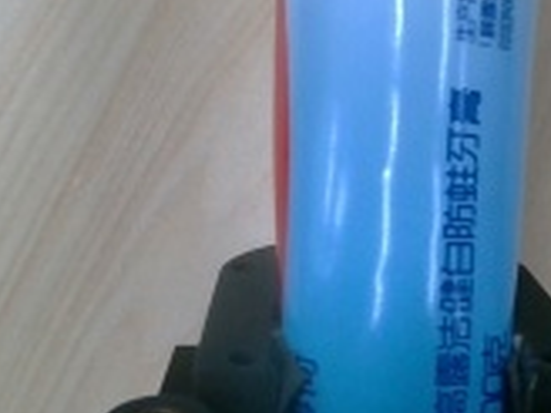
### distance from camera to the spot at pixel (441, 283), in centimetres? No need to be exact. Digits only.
8

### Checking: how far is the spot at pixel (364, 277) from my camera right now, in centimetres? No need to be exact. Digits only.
8

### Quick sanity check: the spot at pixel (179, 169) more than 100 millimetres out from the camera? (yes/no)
yes

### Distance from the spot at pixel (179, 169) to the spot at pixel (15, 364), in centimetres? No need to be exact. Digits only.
6

